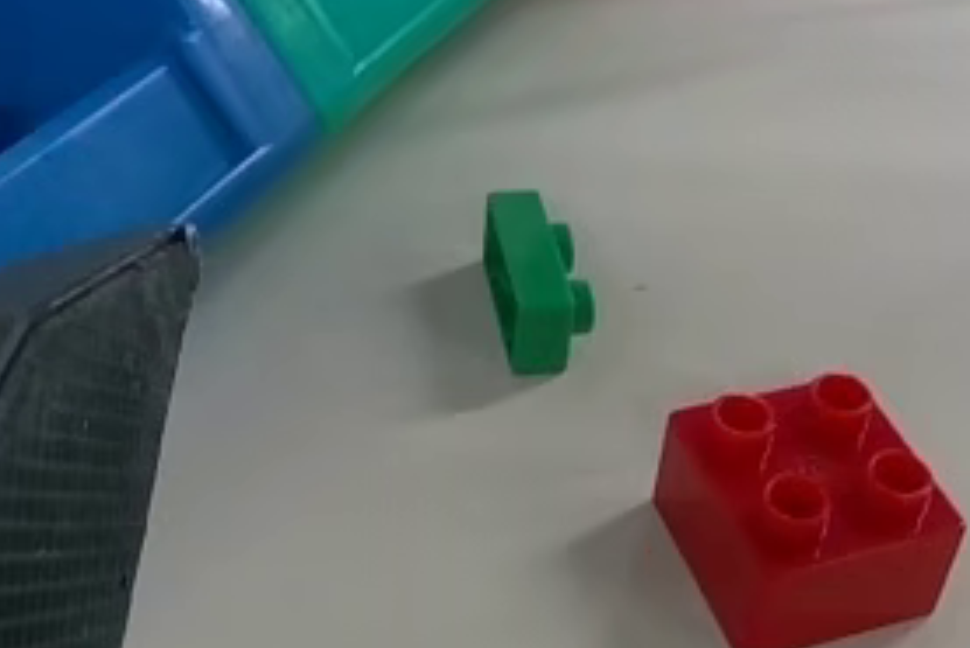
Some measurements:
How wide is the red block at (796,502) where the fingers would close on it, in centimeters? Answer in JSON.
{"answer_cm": 3.7}
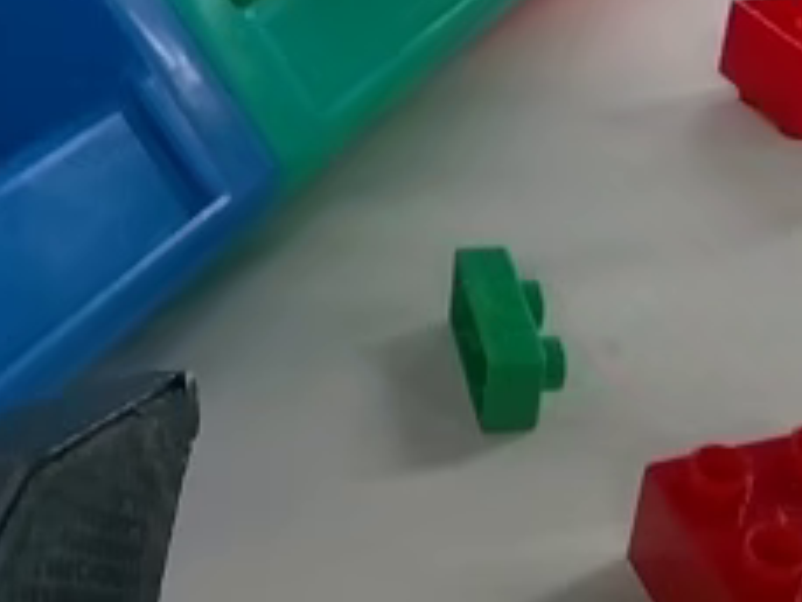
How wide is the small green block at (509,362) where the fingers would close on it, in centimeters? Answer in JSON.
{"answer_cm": 1.4}
